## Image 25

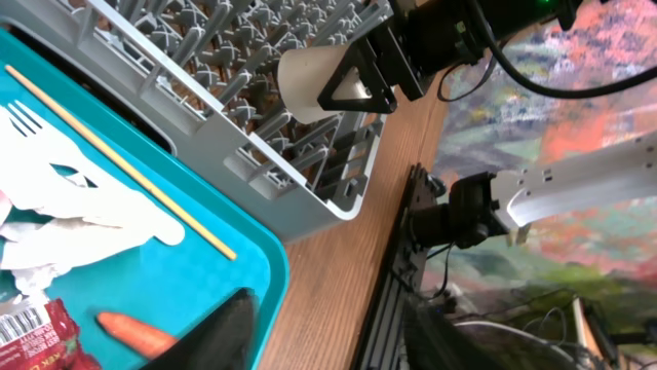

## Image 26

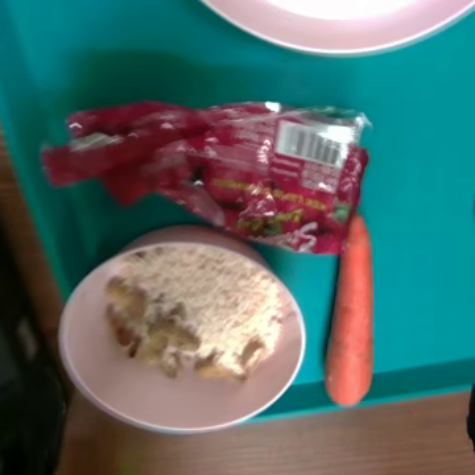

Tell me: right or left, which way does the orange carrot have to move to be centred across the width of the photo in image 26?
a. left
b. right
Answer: a. left
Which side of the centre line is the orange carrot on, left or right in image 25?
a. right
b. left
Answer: b. left
